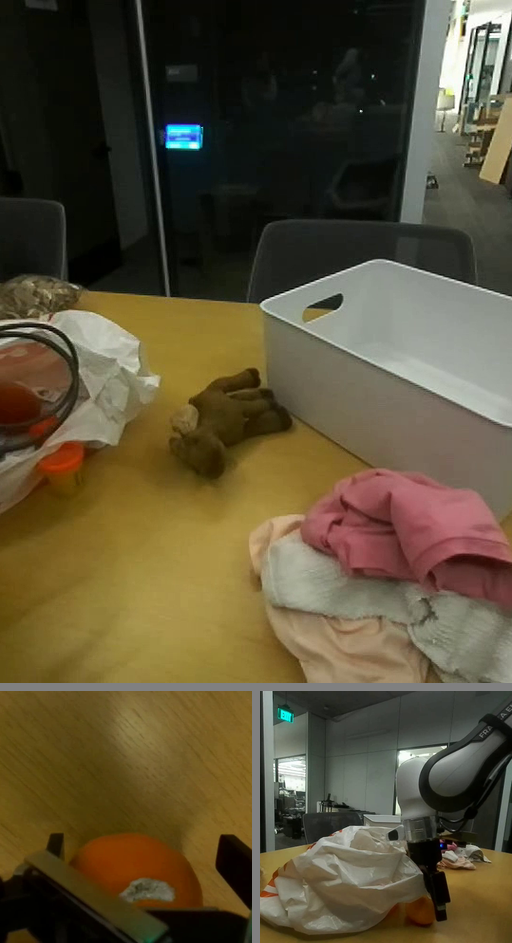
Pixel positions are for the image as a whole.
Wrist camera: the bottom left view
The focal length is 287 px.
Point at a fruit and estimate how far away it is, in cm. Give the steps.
Position in the image: (133, 864)
Endpoints: (84, 844), (202, 897)
Span in pixels = √((202 − 84)² + (897 − 844)²) = 129 px
Actual span ≈ 6.2 cm
Distance = focal length × actual span ÷ span in pixels = 287 × 6.2 ÷ 129 = 13.8 cm
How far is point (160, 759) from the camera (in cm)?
18.0
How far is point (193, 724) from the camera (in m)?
0.181
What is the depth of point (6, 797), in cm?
16.9
